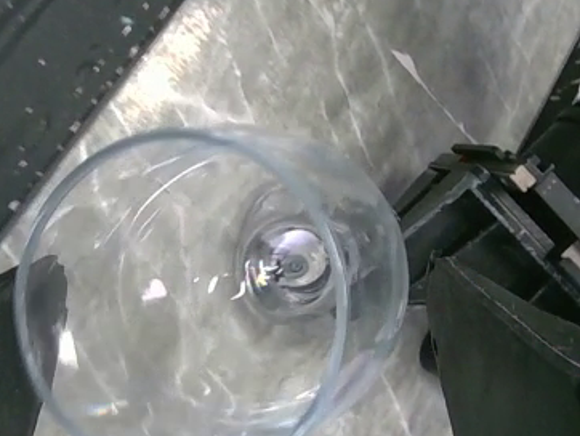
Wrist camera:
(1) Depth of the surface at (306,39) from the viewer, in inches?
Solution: Approximately 12.3 in
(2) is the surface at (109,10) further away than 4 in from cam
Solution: Yep
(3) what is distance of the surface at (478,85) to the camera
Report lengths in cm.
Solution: Approximately 37.6 cm
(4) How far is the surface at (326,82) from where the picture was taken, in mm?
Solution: Approximately 324 mm
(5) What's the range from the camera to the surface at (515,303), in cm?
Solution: Approximately 11.3 cm
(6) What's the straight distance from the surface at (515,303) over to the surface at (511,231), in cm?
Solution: Approximately 16.5 cm
